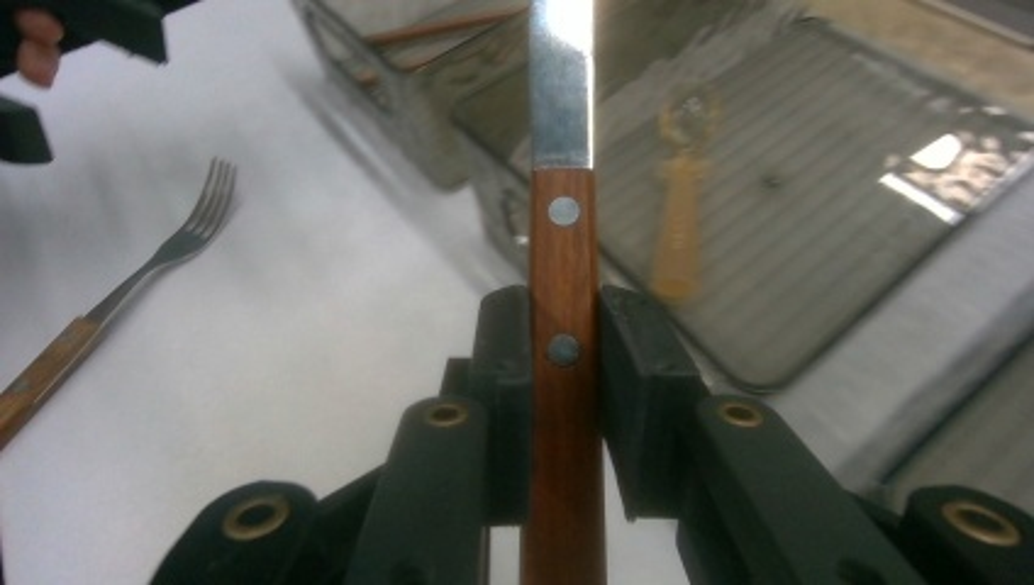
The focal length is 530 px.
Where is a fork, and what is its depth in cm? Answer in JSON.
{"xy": [32, 386], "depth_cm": 24.1}
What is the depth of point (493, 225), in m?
0.242
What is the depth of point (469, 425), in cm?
6.4
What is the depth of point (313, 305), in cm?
25.8
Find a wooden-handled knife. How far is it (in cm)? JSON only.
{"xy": [562, 542], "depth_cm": 8.0}
